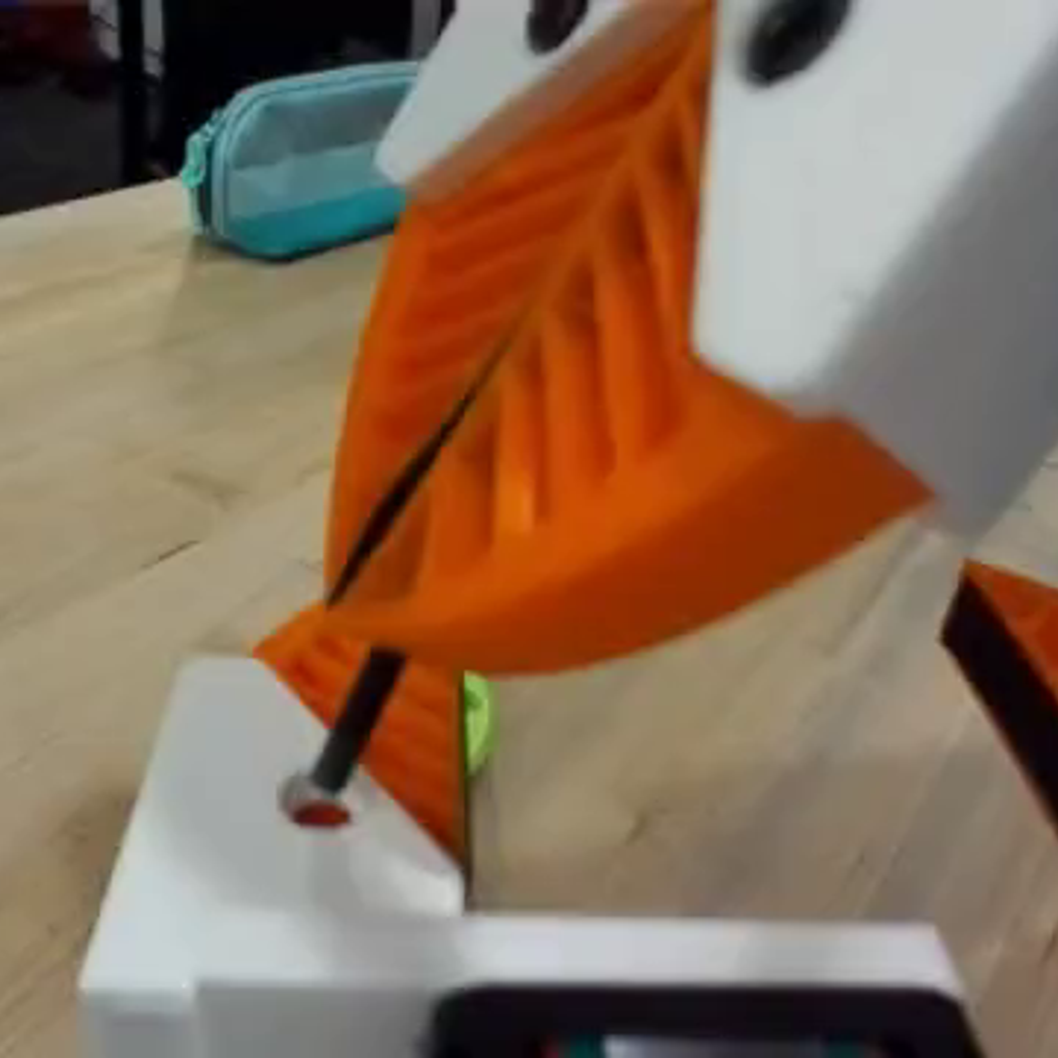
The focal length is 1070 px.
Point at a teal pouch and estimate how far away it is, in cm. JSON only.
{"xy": [295, 154], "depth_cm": 65.6}
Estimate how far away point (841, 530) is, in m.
0.114
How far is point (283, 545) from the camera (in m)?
0.447
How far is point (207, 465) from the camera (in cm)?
48.3
